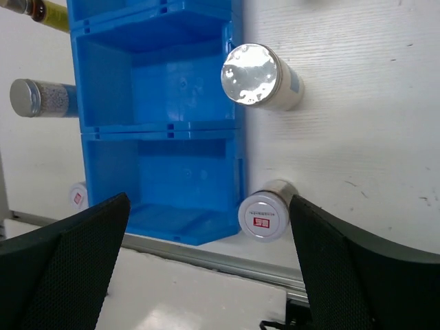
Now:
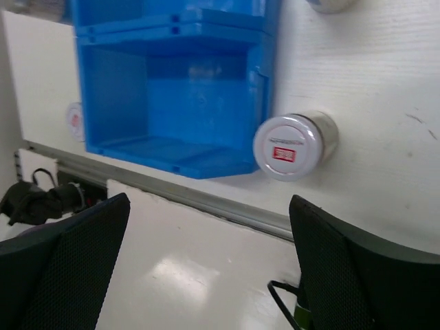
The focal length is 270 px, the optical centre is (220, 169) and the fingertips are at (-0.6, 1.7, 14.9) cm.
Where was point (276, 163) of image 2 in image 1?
[256, 229]
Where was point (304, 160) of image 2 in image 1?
[277, 226]
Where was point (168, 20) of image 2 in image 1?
[165, 128]
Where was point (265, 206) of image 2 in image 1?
[250, 257]
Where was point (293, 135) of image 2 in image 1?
[267, 208]
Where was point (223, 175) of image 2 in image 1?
[216, 239]
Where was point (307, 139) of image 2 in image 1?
[277, 211]
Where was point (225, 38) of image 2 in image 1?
[209, 138]
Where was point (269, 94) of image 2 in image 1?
[244, 170]
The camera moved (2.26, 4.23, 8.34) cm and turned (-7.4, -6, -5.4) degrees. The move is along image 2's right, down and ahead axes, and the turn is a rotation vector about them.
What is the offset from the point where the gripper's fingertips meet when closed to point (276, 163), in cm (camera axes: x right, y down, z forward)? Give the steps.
Match in image 1: (256, 229)
Lens distortion: small
Without the rotation = (256, 229) rotated by (7.4, 6, 5.4) degrees = (280, 198)
Parallax in y = 198 - 163 = 35 px
Pixels from centre = 198 - 169 = 29 px
Depth = (focal length * move down - pixels from centre * move ahead) / parallax = (270 * 4.23 - 29 * 8.34) / 35 = (1142.1 - 241.86) / 35 = 900.24 / 35 = 25.7 cm
Right of the camera = (x - centre x) * depth / focal length = (276 - 220) * 25.7 / 270 = 5.3 cm
Down from the camera = (y - centre y) * depth / focal length = (163 - 169) * 25.7 / 270 = -0.6 cm
From the fingertips = (right, down, depth) - fingertips = (5.3, -0.6, 25.7) - (-0.6, 1.7, 14.9) = (5.9, -2.3, 10.8) cm
Between the fingers? no
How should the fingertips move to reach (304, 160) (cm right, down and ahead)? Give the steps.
Match in image 1: (277, 226)
Lens distortion: small
Without the rotation = (277, 226) rotated by (7.4, 6, 5.4) degrees = (302, 198)
Parallax in y = 198 - 160 = 38 px
Pixels from centre = 198 - 169 = 29 px
Depth = (focal length * move down - pixels from centre * move ahead) / parallax = (270 * 4.23 - 29 * 8.34) / 38 = (1142.1 - 241.86) / 38 = 900.24 / 38 = 23.7 cm
Right of the camera = (x - centre x) * depth / focal length = (304 - 220) * 23.7 / 270 = 7.4 cm
Down from the camera = (y - centre y) * depth / focal length = (160 - 169) * 23.7 / 270 = -0.8 cm
From the fingertips = (right, down, depth) - fingertips = (7.4, -0.8, 23.7) - (-0.6, 1.7, 14.9) = (8.0, -2.5, 8.8) cm
Between the fingers? no
